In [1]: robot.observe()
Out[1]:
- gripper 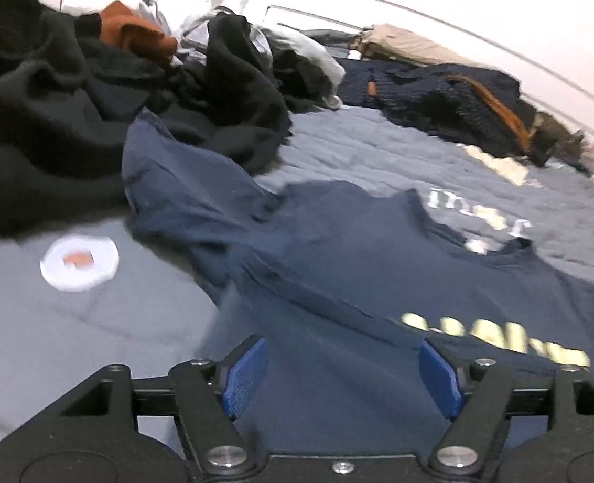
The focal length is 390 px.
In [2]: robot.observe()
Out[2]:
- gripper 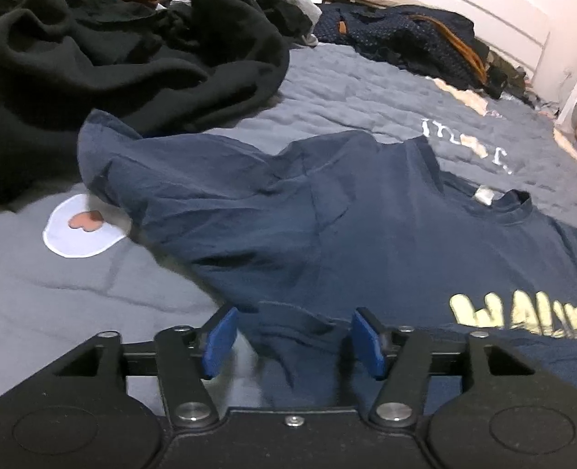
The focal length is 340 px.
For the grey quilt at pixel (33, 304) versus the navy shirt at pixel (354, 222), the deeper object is the navy shirt.
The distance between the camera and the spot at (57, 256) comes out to 19.0 cm.
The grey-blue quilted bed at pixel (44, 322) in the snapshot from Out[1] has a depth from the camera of 23.6 cm.
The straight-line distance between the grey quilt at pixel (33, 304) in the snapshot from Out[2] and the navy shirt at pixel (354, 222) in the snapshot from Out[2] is 24.2 cm.
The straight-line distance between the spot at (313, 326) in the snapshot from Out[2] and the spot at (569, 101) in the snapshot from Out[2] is 201.9 cm.
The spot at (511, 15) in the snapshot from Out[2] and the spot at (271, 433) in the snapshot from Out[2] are 207.4 cm apart.
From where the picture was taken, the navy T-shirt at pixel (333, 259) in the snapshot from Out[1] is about 36.4 cm away.
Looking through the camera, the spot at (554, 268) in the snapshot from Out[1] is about 48.0 cm away.
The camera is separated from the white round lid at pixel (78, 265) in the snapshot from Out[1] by 28.9 cm.
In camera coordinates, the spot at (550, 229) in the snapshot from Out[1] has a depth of 59.9 cm.
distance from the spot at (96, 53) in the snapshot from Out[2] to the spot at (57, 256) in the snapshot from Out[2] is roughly 23.4 cm
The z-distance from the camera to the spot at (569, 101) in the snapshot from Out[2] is 126.8 cm.
